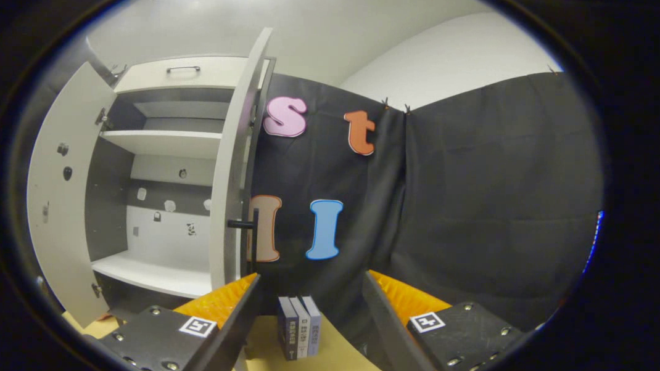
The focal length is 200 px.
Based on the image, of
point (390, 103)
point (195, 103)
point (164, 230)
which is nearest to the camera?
point (195, 103)

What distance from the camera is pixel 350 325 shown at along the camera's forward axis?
2.924 ft

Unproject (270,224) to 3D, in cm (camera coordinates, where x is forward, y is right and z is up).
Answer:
(83.0, -26.2, -19.4)

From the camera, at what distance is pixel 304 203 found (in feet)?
2.920

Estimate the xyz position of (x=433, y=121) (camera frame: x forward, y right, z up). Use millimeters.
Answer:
(936, 581, 404)

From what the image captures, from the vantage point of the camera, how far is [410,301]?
0.096 meters

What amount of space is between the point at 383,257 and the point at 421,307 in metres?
0.972

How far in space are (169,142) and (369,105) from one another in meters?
1.060

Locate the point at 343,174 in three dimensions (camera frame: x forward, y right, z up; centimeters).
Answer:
(97.6, 7.0, 6.4)

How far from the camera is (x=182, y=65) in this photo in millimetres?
386

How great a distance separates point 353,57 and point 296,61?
60.2cm

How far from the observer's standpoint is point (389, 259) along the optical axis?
0.970 m

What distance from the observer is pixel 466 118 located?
2.431 ft

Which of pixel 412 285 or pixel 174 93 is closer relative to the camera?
pixel 174 93

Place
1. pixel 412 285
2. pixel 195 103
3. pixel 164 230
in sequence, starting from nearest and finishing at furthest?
pixel 195 103 < pixel 164 230 < pixel 412 285

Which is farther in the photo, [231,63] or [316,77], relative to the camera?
[316,77]

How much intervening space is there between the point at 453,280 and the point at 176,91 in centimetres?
129.6

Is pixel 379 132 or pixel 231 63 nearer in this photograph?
pixel 231 63

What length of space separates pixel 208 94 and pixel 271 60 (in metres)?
0.248

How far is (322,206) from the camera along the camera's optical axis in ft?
3.002

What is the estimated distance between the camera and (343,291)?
892 mm

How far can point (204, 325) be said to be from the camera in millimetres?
56

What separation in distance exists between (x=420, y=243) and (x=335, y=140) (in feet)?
2.340
